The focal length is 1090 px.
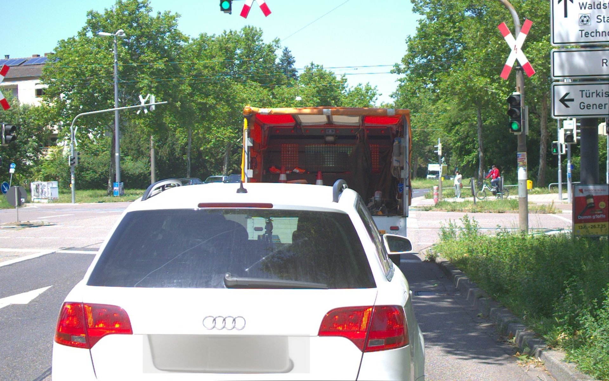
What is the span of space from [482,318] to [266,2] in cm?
1552

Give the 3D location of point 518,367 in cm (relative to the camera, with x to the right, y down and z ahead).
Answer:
(169, 140, 850)

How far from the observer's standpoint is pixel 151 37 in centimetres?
7824

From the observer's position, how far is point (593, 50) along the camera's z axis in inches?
722

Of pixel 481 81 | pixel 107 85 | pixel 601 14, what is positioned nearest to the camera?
pixel 601 14

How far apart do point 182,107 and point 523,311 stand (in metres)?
68.3

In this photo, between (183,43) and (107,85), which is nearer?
(107,85)

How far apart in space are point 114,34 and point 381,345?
69.8 m

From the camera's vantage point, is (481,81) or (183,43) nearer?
(481,81)

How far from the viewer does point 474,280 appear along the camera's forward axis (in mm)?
14137

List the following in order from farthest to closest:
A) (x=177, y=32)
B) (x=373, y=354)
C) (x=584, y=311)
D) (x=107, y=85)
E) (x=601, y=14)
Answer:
(x=177, y=32)
(x=107, y=85)
(x=601, y=14)
(x=584, y=311)
(x=373, y=354)

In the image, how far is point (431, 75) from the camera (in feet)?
225

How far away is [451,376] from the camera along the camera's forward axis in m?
8.11

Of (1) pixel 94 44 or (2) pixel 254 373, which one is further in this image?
(1) pixel 94 44

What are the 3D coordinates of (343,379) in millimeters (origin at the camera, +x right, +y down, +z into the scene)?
(167, 772, 4381)

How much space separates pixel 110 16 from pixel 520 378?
73487 mm

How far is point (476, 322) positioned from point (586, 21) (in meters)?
8.92

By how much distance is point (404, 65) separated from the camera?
70.2 meters

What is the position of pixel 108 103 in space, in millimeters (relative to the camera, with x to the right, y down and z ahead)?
(-13497, -5751, 75410)

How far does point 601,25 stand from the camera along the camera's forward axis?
720 inches

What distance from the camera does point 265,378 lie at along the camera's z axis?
4.41 metres

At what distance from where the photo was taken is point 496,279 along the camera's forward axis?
1174cm

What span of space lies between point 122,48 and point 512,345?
223ft
